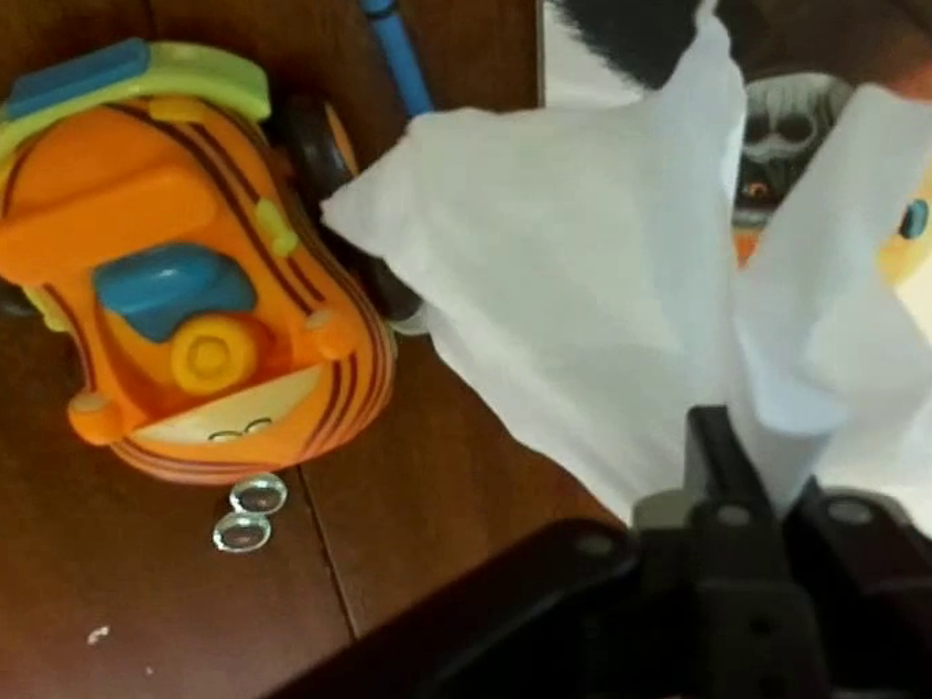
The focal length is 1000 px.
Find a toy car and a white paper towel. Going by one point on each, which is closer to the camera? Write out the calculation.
Toy car: pixel (145, 239), depth ≈ 23.1 cm
White paper towel: pixel (720, 337), depth ≈ 15.4 cm
Depths: 15.4 < 23.1
Answer: white paper towel
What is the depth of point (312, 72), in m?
0.263
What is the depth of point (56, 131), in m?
0.225
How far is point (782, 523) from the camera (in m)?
0.132
